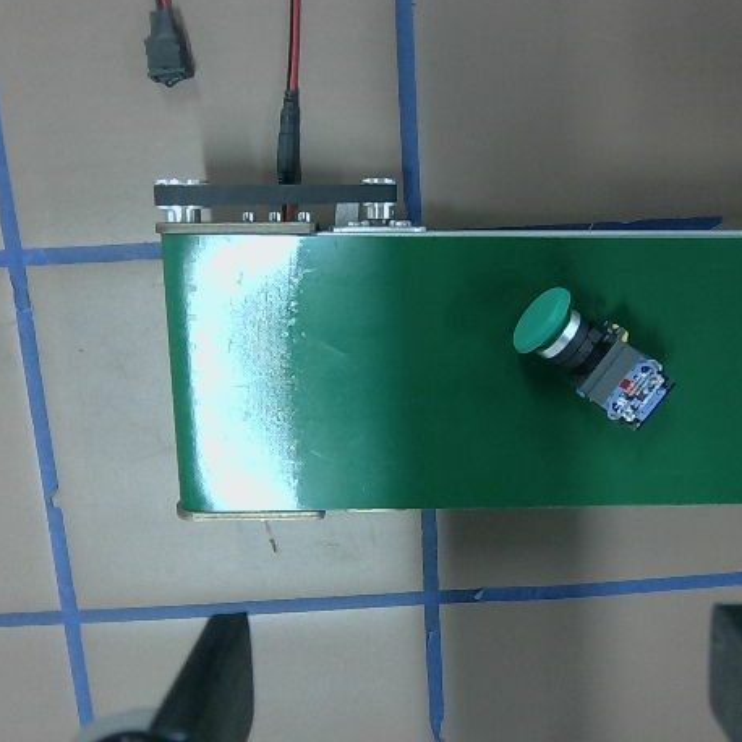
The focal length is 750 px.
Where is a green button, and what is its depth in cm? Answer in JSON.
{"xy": [543, 321], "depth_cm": 37.8}
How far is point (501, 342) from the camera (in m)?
0.394
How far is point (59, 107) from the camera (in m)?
0.432
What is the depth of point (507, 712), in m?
0.529
